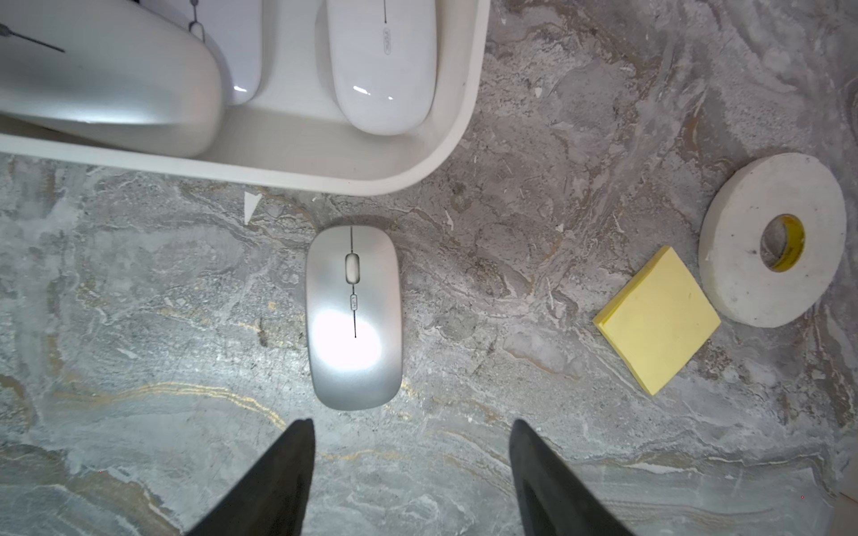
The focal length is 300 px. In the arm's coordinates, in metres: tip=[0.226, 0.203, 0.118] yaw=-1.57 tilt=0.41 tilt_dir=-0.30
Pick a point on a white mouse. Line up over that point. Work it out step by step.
White mouse: at (382, 34)
Going straight down, the gripper lands at: (396, 342)
Gap right in the image: about -0.008 m
Gap up in the image: about 0.154 m
Image right, in the arm's axes = (cos(yaw), sin(yaw)) = (cos(-1.57), sin(-1.57)) = (0.001, -1.000)
Image up, in the arm's axes = (-sin(yaw), cos(yaw)) = (1.000, 0.001)
Move = gap right * image right + gap up * image up = -0.008 * (0.001, -1.000) + 0.154 * (1.000, 0.001) = (0.154, 0.008) m
Target = tip + move = (0.226, 0.203) + (0.154, 0.008) = (0.380, 0.211) m
Length of the move = sqrt(0.154^2 + 0.008^2) = 0.154 m
Lined up before moving (within 0.02 m)? 0.154 >= 0.02, so no
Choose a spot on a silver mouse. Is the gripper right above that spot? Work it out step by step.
Silver mouse: at (353, 266)
Going straight down, the gripper lands at: (396, 342)
Gap right in the image: about -0.025 m
Gap up in the image: about 0.043 m
Image right, in the arm's axes = (cos(yaw), sin(yaw)) = (cos(-1.57), sin(-1.57)) = (0.001, -1.000)
Image up, in the arm's axes = (-sin(yaw), cos(yaw)) = (1.000, 0.001)
Move = gap right * image right + gap up * image up = -0.025 * (0.001, -1.000) + 0.043 * (1.000, 0.001) = (0.043, 0.025) m
Target = tip + move = (0.226, 0.203) + (0.043, 0.025) = (0.269, 0.228) m
Length of the move = sqrt(0.043^2 + 0.025^2) = 0.050 m
Lined up (within 0.02 m)? 0.050 >= 0.02, so no
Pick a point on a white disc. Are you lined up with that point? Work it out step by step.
White disc: at (758, 302)
Going straight down, the gripper lands at: (396, 342)
Gap right in the image: about 0.282 m
Gap up in the image: about 0.014 m
Image right, in the arm's axes = (cos(yaw), sin(yaw)) = (cos(-1.57), sin(-1.57)) = (0.001, -1.000)
Image up, in the arm's axes = (-sin(yaw), cos(yaw)) = (1.000, 0.001)
Move = gap right * image right + gap up * image up = 0.282 * (0.001, -1.000) + 0.014 * (1.000, 0.001) = (0.014, -0.282) m
Target = tip + move = (0.226, 0.203) + (0.014, -0.282) = (0.240, -0.079) m
Length of the move = sqrt(0.014^2 + (-0.282)^2) = 0.282 m
Lined up (within 0.02 m)? 0.282 >= 0.02, so no
